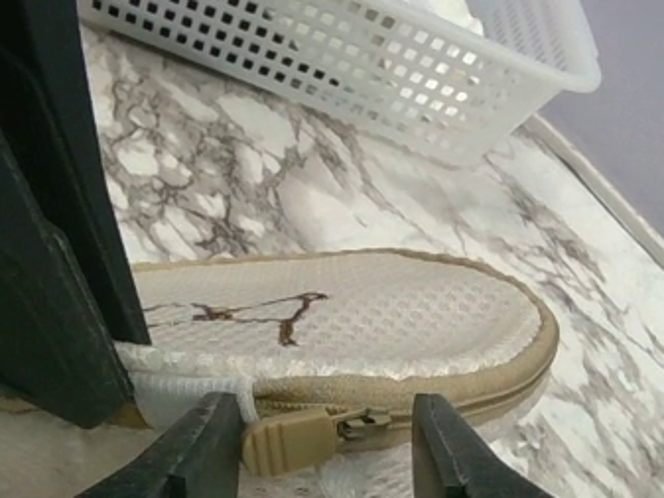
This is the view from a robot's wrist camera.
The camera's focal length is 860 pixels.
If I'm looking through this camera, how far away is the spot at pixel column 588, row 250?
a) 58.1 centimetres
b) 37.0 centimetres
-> a
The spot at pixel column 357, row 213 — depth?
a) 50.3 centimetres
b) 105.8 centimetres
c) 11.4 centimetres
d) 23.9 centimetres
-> a
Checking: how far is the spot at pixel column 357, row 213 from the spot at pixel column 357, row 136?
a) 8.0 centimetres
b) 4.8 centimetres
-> a
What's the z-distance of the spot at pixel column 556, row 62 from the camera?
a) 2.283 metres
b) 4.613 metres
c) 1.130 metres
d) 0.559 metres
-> d
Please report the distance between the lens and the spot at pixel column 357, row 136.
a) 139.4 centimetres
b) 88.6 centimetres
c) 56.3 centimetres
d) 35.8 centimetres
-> c
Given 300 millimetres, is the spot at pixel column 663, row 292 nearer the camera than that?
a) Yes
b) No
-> b
